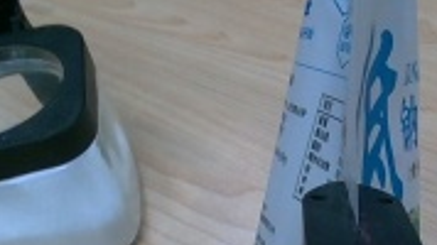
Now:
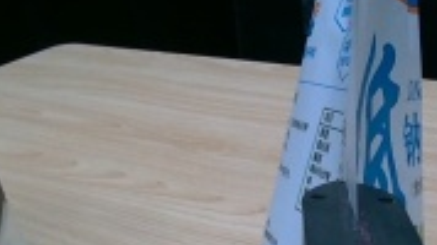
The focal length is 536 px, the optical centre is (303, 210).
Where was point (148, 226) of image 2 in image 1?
[215, 84]
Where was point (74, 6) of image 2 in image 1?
out of view
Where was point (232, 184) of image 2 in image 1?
[295, 42]
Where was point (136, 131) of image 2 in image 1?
out of view
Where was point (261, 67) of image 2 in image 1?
out of view
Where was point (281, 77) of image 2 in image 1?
out of view
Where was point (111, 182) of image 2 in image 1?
[173, 30]
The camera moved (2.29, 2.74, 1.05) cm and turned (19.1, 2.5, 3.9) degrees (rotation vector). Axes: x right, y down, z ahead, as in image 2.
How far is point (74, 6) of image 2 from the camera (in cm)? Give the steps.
In image 1: out of view, so can't triangulate
Estimated depth ≈ 141.8 cm
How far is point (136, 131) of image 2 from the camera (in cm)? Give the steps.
In image 1: out of view, so can't triangulate
Estimated depth ≈ 43.4 cm
